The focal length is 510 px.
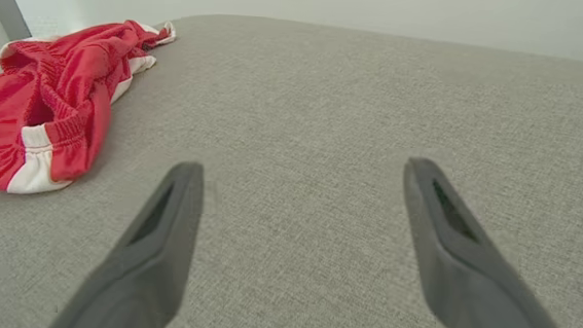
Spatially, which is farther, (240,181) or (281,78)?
(281,78)

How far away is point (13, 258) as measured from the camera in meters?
0.278

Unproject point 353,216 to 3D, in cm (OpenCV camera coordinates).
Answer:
(2.9, 2.5, 23.8)

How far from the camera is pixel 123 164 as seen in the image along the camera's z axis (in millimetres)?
321

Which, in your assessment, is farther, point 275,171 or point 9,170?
point 9,170

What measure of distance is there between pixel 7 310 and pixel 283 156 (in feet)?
0.516

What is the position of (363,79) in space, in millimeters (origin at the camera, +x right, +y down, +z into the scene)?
(51, -61, 356)

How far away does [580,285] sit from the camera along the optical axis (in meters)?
0.184

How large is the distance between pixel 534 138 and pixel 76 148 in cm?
26.6

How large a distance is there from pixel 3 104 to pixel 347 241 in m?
0.316

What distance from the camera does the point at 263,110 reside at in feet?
1.116

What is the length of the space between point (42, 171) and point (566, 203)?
0.285m

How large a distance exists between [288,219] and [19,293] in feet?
0.455

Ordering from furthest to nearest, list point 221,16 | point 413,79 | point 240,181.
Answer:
point 221,16
point 413,79
point 240,181

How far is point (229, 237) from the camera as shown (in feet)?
0.802

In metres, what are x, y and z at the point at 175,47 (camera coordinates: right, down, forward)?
(-0.113, -0.114, 0.498)

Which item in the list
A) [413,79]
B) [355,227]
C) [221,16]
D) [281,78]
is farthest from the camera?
[221,16]

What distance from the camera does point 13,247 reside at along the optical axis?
285 mm

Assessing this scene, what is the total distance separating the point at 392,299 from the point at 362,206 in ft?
0.185

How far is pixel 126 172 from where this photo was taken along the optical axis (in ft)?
1.024

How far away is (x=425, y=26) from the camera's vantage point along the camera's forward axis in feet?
2.010

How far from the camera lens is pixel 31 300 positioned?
0.249m
